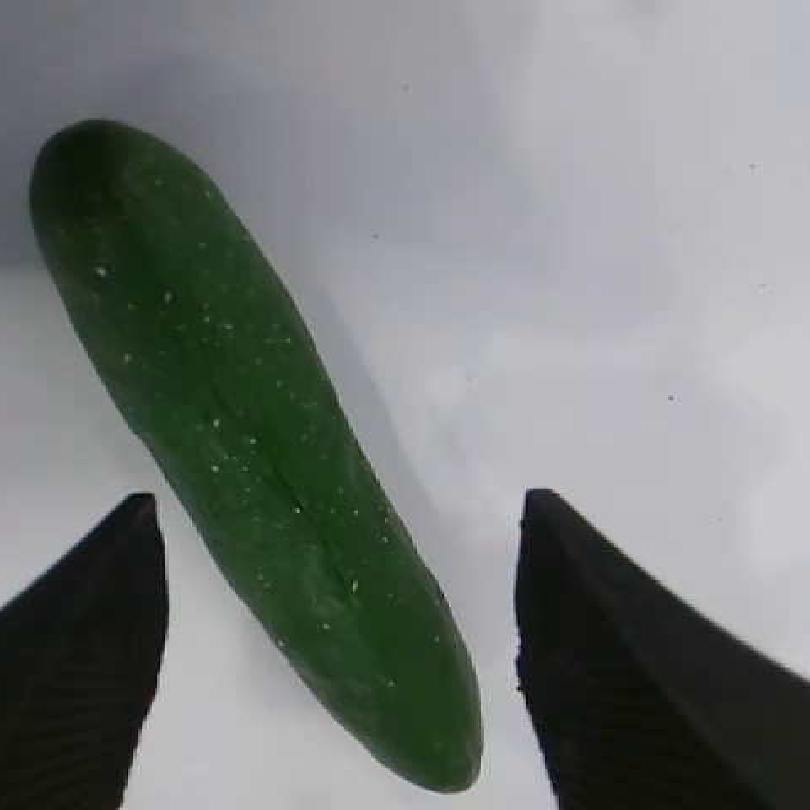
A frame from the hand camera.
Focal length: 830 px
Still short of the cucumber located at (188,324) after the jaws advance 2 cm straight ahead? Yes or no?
Yes.
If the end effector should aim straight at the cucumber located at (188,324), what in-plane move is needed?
2.8 cm to the left, 1.6 cm up.
